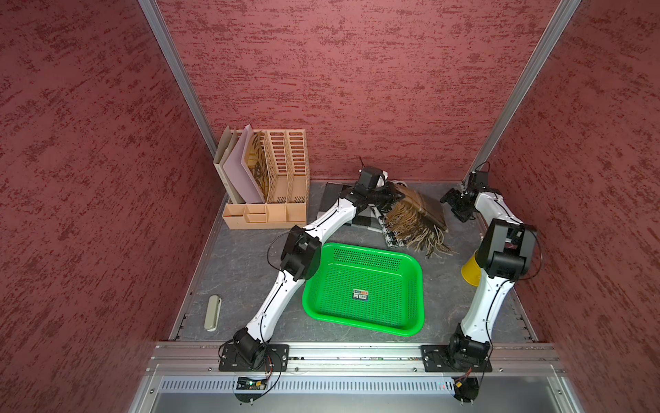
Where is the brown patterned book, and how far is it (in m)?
(260, 159), 1.062 m
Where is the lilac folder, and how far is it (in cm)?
(236, 173), 92.2 cm
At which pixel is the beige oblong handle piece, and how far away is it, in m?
(212, 310), 0.811 m
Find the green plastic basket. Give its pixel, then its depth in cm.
(378, 290), 88.6 cm
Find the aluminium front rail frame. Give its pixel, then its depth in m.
(524, 377), 0.773 m
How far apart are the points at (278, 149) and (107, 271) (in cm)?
71.8
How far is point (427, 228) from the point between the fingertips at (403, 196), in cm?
15.8
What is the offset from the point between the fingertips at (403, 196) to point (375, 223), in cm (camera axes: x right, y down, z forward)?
-9.0, 11.1, 10.9
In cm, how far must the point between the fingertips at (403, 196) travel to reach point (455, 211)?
20.6
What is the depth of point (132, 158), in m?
0.675
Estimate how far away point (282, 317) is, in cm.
83.1
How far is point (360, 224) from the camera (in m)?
1.049
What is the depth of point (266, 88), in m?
0.913
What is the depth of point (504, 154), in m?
1.019
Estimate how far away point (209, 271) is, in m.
0.941
